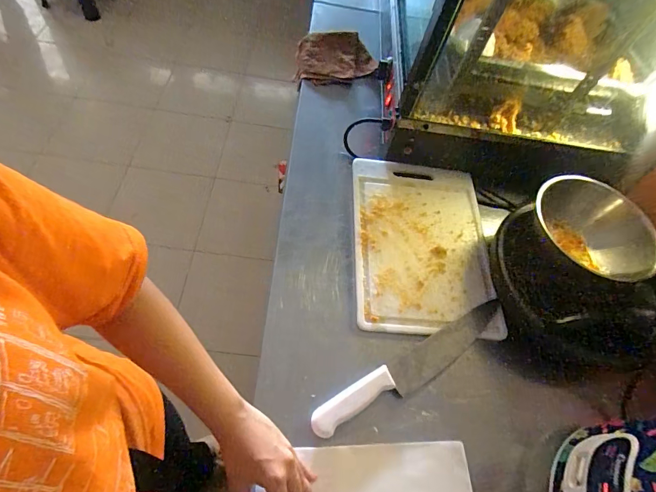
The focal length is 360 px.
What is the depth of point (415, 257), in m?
0.644
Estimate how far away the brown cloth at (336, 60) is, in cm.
91.7
